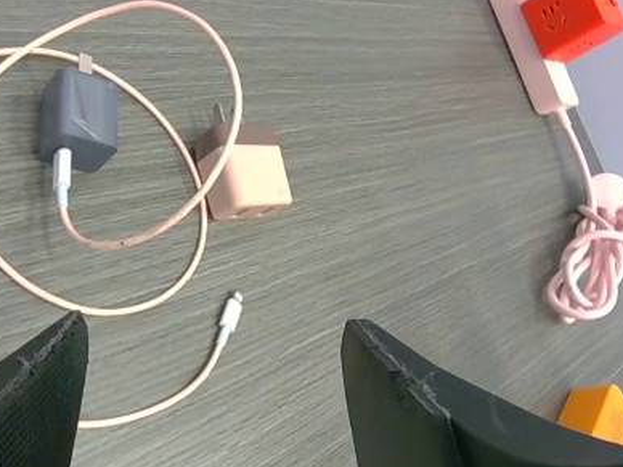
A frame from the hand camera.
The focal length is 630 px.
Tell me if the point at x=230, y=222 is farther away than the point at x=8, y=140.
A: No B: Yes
B
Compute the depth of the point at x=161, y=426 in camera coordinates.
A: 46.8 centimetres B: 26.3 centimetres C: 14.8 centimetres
B
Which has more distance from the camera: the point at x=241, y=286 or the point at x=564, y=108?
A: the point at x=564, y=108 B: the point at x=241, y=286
A
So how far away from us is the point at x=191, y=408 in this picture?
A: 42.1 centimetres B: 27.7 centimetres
B
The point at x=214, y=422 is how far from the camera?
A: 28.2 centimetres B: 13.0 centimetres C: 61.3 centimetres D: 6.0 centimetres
A
